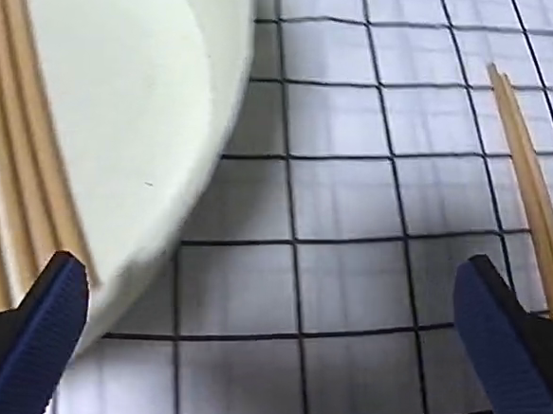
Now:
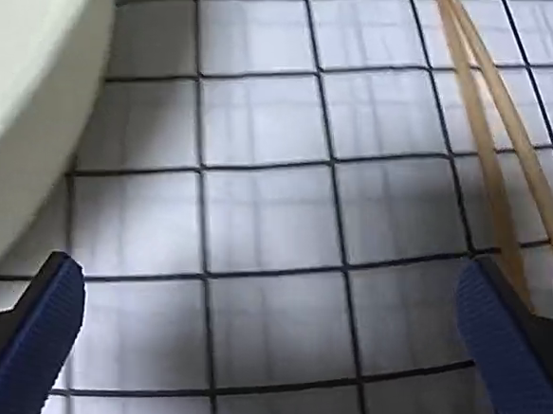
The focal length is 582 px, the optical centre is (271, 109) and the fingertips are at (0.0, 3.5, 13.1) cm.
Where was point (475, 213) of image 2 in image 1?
[523, 282]
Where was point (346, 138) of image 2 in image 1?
[417, 217]
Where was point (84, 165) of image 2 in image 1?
[190, 236]
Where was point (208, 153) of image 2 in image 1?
[299, 228]
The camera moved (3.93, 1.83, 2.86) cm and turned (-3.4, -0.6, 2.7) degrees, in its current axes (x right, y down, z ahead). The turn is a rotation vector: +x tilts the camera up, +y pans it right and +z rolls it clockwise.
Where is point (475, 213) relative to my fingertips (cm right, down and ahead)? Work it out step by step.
Same point in image 1: (523, 282)
Lens distortion: too large to triangulate
Depth ≈ 20.4 cm
Right of the camera ≈ 7.6 cm
Down from the camera ≈ 3.9 cm
From the fingertips = (right, down, depth) − fingertips = (7.6, 3.9, 20.4) − (0.0, 3.5, 13.1) = (7.6, 0.4, 7.3) cm
Is that point where the fingertips would close? no
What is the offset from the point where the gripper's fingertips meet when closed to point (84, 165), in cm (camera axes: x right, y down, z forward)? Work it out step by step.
Same point in image 1: (190, 236)
Lens distortion: small
Corrected for the turn = (190, 236) rotated by (3.4, 0.6, -2.7) degrees = (202, 204)
Parallax in x = 202 − 84 = 118 px
Pixels from centre = 202 − 271 = -69 px
Depth = (focal length × move right − pixels from centre × move ahead) ÷ parallax = (582 × 3.93 − (-69) × 2.86) ÷ 118 = (2287.26 − (-197.34)) ÷ 118 = 2484.6 ÷ 118 = 21.1 cm
Right of the camera ≈ -7.0 cm
Down from the camera ≈ 2.1 cm
From the fingertips = (right, down, depth) − fingertips = (-7.0, 2.1, 21.1) − (0.0, 3.5, 13.1) = (-7.0, -1.4, 8.0) cm
Is that point where the fingertips would close? no
